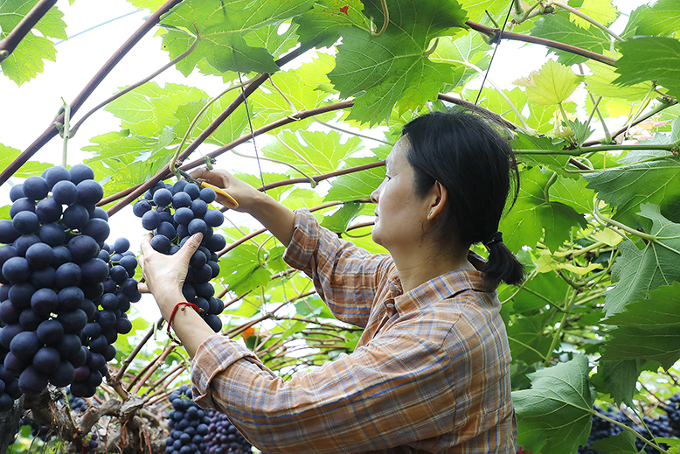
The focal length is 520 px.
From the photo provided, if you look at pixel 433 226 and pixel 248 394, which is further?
pixel 433 226

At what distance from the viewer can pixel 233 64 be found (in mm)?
1122

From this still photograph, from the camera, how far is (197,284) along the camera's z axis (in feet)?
3.59

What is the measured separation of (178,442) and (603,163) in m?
1.82

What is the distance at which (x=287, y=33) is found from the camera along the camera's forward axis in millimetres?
1214

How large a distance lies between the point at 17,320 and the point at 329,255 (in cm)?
86

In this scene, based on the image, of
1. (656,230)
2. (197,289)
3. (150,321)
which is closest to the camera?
(197,289)

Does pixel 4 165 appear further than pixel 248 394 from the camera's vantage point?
Yes

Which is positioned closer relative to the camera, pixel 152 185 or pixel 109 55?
pixel 109 55

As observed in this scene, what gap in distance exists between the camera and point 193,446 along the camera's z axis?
2.06 metres

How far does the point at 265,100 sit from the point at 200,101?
45 cm

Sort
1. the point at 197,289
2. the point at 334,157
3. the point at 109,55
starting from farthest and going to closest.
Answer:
1. the point at 334,157
2. the point at 197,289
3. the point at 109,55

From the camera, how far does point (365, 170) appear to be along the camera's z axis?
5.28 feet

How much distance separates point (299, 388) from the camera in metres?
0.95

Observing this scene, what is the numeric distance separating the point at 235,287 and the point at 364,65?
993mm

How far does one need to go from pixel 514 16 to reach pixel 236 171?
42.9 inches

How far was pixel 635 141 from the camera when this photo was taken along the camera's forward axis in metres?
1.78

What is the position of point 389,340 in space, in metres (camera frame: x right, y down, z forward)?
(0.10, 0.22, 1.01)

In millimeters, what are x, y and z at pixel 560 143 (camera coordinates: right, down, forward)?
(545, -205, 1293)

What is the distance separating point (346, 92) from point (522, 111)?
0.90 metres

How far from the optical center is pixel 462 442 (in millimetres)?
1028

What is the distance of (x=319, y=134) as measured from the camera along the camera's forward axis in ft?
5.90

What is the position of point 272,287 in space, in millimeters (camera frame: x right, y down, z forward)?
(-318, 283, 2461)
